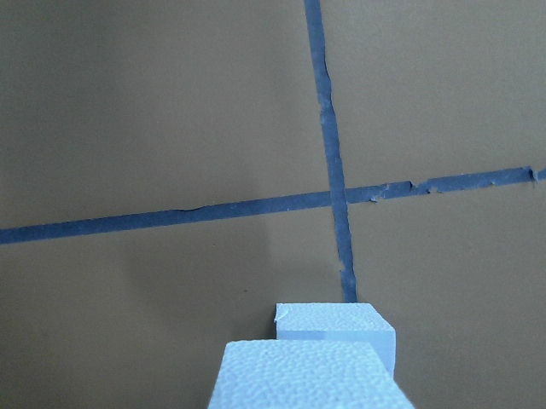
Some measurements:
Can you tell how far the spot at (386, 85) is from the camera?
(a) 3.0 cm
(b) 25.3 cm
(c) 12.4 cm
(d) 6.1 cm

(b)

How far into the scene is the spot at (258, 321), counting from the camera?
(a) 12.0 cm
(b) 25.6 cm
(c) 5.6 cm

(b)

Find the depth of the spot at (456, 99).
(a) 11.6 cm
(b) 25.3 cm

(b)

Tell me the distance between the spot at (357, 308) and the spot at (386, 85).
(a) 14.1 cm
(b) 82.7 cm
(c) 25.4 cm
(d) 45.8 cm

(a)

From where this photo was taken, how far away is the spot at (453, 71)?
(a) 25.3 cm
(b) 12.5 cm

(a)

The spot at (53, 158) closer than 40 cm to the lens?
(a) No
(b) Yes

(b)

